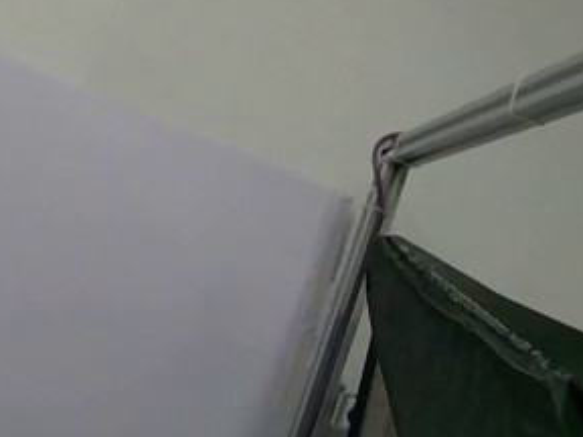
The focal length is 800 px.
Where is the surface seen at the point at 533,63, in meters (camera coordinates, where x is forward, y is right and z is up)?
(1.191, 0.344, 0.226)

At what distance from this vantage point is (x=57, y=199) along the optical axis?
93.2cm

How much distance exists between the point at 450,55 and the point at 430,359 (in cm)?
108.1

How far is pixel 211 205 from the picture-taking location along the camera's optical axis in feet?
3.267

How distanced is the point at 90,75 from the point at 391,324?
91.2 centimetres

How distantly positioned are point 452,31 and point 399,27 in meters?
0.080

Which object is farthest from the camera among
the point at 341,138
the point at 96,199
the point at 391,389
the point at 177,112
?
the point at 341,138

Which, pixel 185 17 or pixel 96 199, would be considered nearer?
pixel 96 199

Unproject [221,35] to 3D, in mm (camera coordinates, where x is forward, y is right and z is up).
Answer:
(1049, -94, 246)

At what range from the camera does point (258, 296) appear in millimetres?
1000

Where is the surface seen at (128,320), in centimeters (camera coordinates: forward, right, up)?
(94.2, -19.6, -12.2)

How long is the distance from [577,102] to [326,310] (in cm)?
48.9

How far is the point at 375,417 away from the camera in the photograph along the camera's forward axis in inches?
31.63

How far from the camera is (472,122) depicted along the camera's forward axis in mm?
763

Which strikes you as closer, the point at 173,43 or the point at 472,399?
the point at 472,399

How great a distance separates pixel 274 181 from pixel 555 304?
1.413ft

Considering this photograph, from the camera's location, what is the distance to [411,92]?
1.124 metres

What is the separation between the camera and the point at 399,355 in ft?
0.442

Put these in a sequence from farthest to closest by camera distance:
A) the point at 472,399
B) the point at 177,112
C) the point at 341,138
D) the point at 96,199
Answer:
the point at 341,138 → the point at 177,112 → the point at 96,199 → the point at 472,399

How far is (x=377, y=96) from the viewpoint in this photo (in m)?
1.108

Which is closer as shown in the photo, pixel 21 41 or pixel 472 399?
pixel 472 399

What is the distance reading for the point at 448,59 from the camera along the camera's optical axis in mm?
1149

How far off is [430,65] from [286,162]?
0.853 feet
